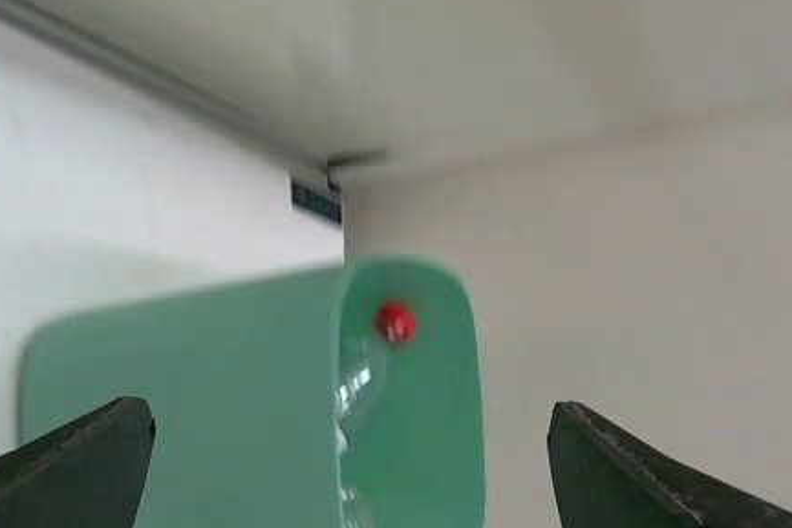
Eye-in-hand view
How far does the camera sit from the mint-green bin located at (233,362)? Approximately 0.383 m.
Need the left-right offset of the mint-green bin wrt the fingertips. 0.070 m to the left.
